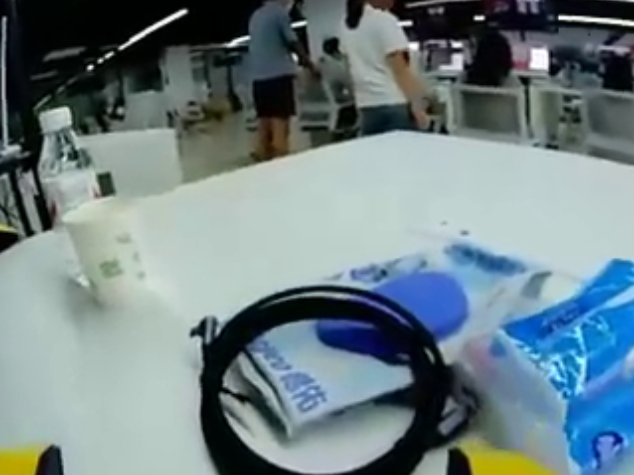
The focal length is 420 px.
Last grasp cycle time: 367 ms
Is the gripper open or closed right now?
It looks open, with the two yellow-and-black tips far apart at the bottom corners.
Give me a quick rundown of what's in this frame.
A white table holds various items including a coil of black cable, a paper cup, a clear bottle and blue-and-white packaging, with people and chairs in an office-like room behind.
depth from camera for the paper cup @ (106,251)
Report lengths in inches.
It's about 12.0 inches away.
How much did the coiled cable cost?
The photo doesn't show what it cost, so I can't tell.
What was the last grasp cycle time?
367 ms
